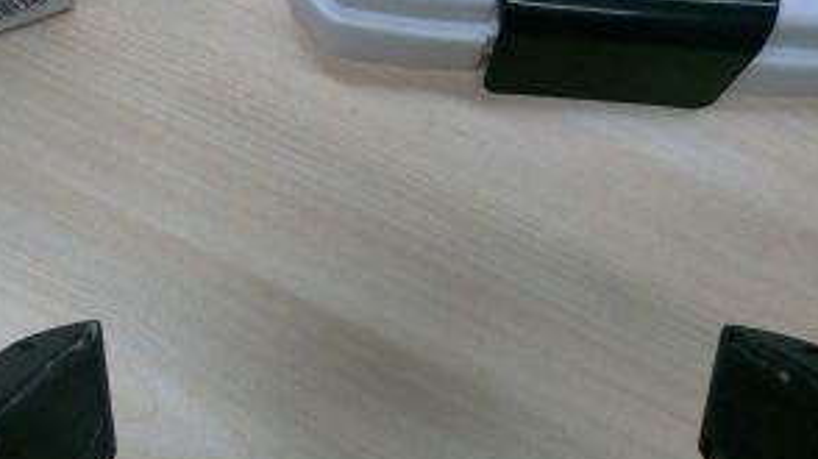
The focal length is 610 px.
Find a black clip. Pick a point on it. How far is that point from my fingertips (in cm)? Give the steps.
Where the fingertips would meet: at (397, 335), depth ≈ 11.2 cm
Black clip: at (630, 34), depth ≈ 15.1 cm
Forward = object depth - fingertip depth = 15.1 - 11.2 = 3.9 cm
Right of the fingertips ≈ 6.2 cm
Down from the fingertips ≈ -7.3 cm
Straight-line distance = √(forward² + right² + down²) = √(3.9² + 6.2² + (-7.3)²) = 10.3 cm
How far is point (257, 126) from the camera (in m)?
0.175
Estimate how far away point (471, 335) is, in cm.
17.0
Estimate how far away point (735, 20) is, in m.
0.148
